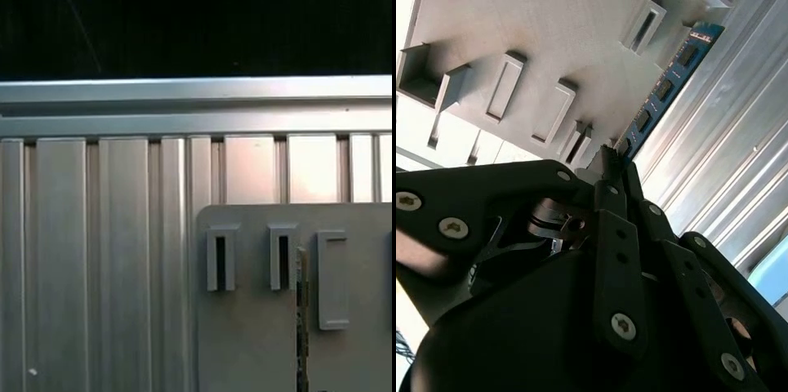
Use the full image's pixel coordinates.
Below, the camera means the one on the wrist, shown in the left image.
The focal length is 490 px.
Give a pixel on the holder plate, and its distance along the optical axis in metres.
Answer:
(370, 375), 0.284 metres

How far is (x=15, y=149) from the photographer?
32.9 centimetres

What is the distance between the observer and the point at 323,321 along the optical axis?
0.913 ft

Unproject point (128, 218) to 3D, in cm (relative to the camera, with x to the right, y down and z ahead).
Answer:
(-4.1, 1.5, 31.6)

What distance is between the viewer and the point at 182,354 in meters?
0.306

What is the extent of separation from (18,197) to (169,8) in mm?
953

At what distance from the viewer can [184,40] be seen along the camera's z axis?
1.163 metres

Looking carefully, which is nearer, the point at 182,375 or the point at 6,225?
the point at 182,375

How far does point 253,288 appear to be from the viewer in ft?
0.975

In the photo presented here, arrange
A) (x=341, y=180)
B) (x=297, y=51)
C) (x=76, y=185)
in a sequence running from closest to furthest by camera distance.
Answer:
1. (x=341, y=180)
2. (x=76, y=185)
3. (x=297, y=51)

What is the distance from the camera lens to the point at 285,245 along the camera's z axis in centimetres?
28.1

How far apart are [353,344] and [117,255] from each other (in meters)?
0.156

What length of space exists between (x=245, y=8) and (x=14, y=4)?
0.532 metres

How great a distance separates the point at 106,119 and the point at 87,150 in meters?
0.023

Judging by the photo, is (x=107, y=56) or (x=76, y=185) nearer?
(x=76, y=185)

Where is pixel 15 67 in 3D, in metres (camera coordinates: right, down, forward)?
(-0.408, -0.293, 1.208)

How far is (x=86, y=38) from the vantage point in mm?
1192

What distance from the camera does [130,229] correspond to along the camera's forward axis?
1.035 ft
